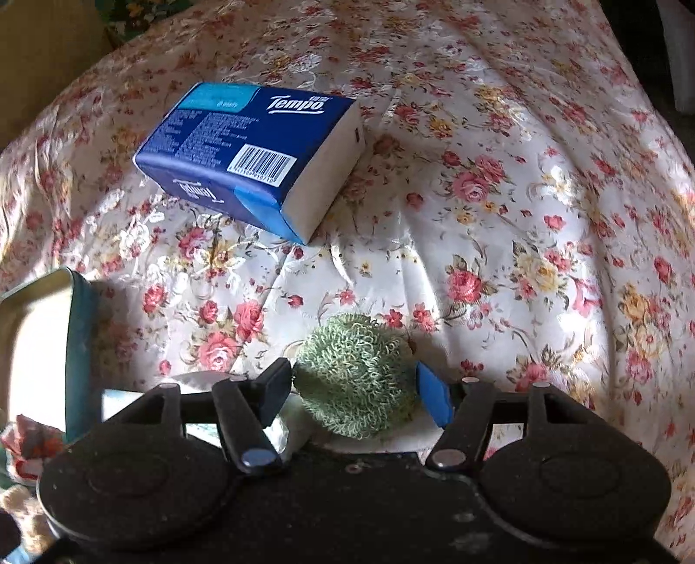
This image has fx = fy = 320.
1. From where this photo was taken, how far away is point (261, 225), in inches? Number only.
8.3
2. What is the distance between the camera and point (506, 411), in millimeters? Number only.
80
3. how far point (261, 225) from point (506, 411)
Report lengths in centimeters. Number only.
18.6
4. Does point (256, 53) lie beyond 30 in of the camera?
No
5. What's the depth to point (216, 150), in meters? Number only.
0.177
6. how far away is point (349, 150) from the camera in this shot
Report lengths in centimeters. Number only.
20.9
